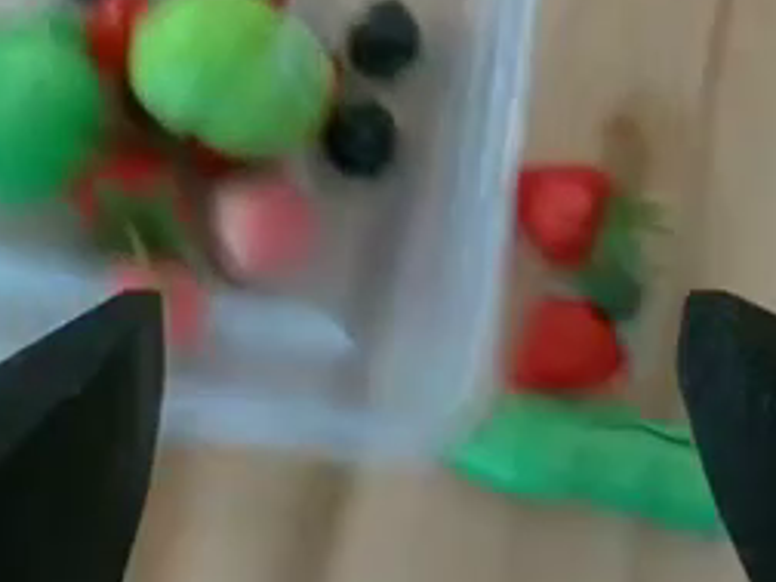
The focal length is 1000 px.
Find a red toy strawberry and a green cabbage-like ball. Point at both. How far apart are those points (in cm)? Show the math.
Red toy strawberry: at (568, 358), depth ≈ 29.8 cm
Green cabbage-like ball: at (232, 63), depth ≈ 27.7 cm
Offset in the image plane ≈ 13.0 cm
Depth offset = 29.8 − 27.7 = 2.1 cm
Straight-line distance = √(offset in the image plane² + depth offset²) = √(13.0² + 2.1²) = 13.2 cm
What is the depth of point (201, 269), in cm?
29.8
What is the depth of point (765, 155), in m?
0.368
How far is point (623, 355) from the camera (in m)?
0.301
